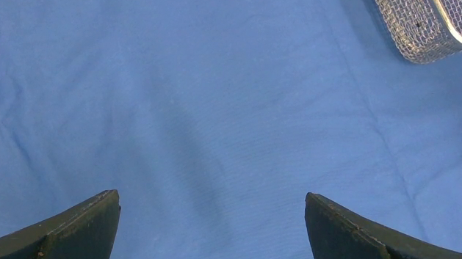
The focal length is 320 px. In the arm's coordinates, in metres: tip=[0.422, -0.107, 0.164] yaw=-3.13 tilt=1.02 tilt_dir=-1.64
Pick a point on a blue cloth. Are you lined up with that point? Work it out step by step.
Blue cloth: at (217, 98)
Spot straight below the gripper: (194, 203)
Error right in the image: about 0.022 m
Error up in the image: about 0.097 m
Image right, in the arm's axes = (cos(yaw), sin(yaw)) = (cos(-3.13), sin(-3.13)) = (-1.000, -0.012)
Image up, in the arm's axes = (-sin(yaw), cos(yaw)) = (0.012, -1.000)
Move = error right * image right + error up * image up = 0.022 * (-1.000, -0.012) + 0.097 * (0.012, -1.000) = (-0.021, -0.097) m
Target = tip + move = (0.422, -0.107) + (-0.021, -0.097) = (0.401, -0.204) m
Length of the move = sqrt((-0.021)^2 + (-0.097)^2) = 0.099 m
Lined up (within 0.02 m)? 0.099 >= 0.02, so no
